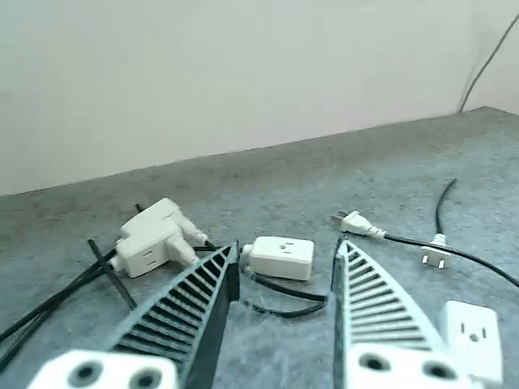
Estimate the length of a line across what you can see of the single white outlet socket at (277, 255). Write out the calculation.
True size ~ 3.5 cm
Edge pixels: (275, 277), (280, 237)
Size in the image = sqrt((280 - 275)**2 + (277 - 237)**2) = 40 px
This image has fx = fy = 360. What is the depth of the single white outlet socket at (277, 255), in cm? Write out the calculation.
Distance = focal length * true size / size in the image = 360 * 3.5 / 40 = 31.5 cm
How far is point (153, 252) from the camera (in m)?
0.306
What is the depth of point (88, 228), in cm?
38.1
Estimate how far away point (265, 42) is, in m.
0.482
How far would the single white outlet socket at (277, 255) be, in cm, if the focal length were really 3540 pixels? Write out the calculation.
Distance = focal length * true size / size in the image = 3540 * 3.5 / 40 = 309.8 cm
